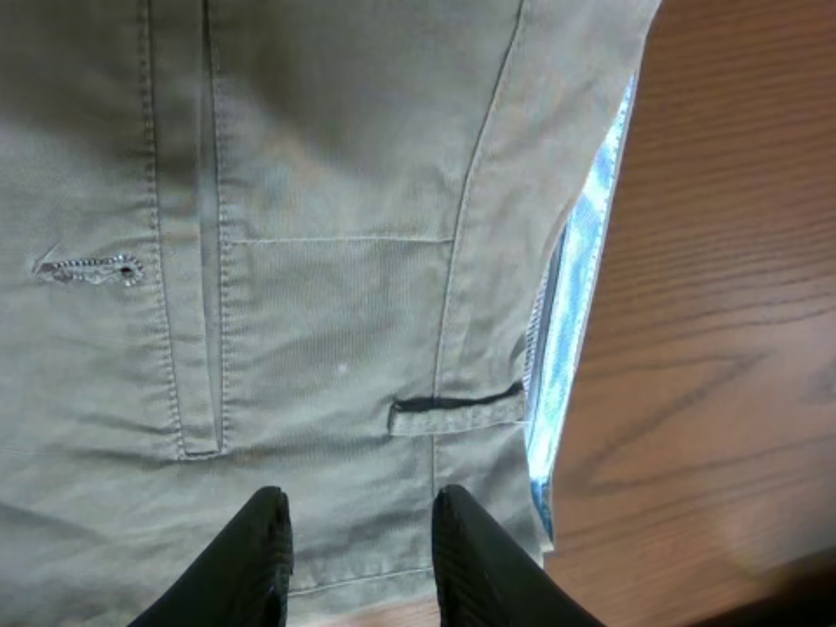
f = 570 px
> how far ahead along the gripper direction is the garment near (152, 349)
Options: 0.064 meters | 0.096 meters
0.096 meters
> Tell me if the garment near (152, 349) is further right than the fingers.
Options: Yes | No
No
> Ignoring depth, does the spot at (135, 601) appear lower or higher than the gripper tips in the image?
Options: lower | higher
lower
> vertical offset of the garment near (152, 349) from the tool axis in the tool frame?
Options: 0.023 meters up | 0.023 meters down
0.023 meters down
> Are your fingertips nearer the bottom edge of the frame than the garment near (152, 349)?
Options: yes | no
yes
